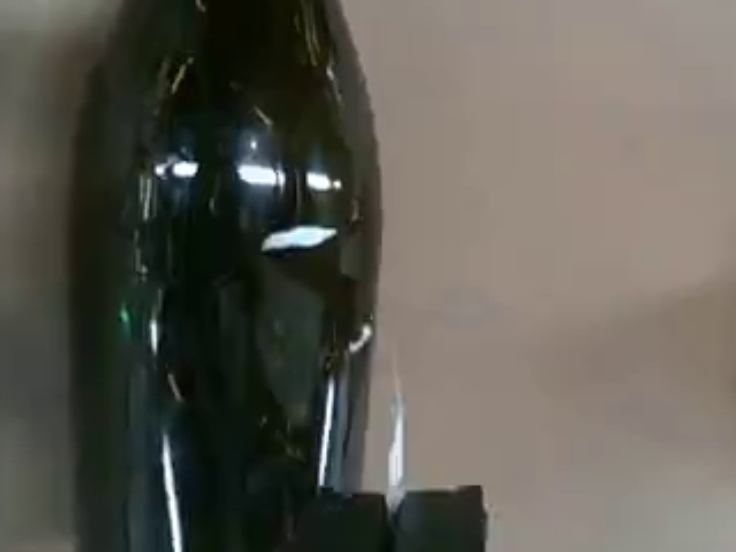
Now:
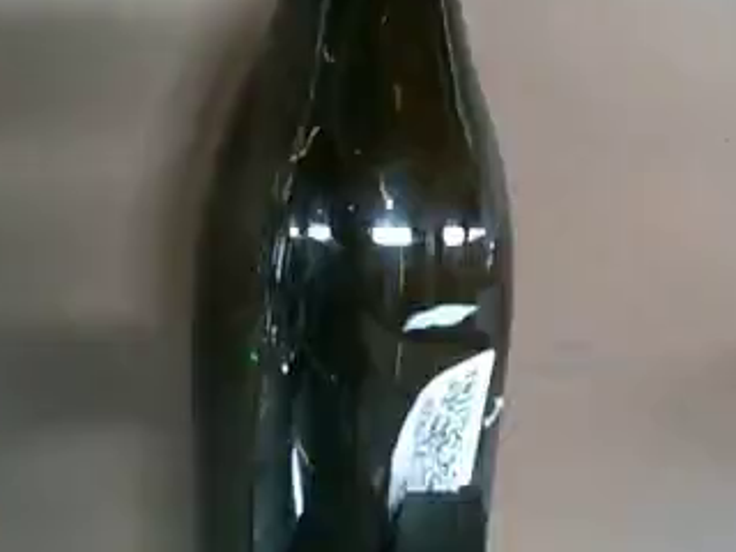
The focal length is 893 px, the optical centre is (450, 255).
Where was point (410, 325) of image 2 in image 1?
[268, 245]
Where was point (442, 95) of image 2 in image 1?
[299, 26]
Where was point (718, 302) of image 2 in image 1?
[611, 262]
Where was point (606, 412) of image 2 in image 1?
[500, 367]
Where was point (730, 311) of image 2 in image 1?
[623, 271]
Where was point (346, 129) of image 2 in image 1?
[203, 56]
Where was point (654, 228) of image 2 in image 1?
[544, 186]
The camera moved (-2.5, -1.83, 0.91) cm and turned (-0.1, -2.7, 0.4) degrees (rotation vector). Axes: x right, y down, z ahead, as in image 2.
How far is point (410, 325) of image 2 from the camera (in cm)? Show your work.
Match in image 1: (268, 245)
Lens distortion: small
With the camera's turn undone = (268, 245) rotated by (0.1, 2.7, -0.4) degrees = (311, 245)
Parallax in x = 311 − 410 = -99 px
Pixels from centre = 311 − 450 = -139 px
Depth = (focal length × move right − pixels from centre × move ahead) ÷ parallax = (893 × (-2.5) − (-139) × 0.91) ÷ (-99) = (-2232.5 − (-126.49)) ÷ (-99) = -2106.01 ÷ (-99) = 21.3 cm
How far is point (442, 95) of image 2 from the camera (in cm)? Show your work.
Match in image 1: (299, 26)
Lens distortion: small
With the camera's turn undone = (299, 26) rotated by (0.1, 2.7, -0.4) degrees = (340, 27)
Parallax in x = 340 − 442 = -102 px
Pixels from centre = 340 − 450 = -110 px
Depth = (focal length × move right − pixels from centre × move ahead) ÷ parallax = (893 × (-2.5) − (-110) × 0.91) ÷ (-102) = (-2232.5 − (-100.1)) ÷ (-102) = -2132.4 ÷ (-102) = 20.9 cm
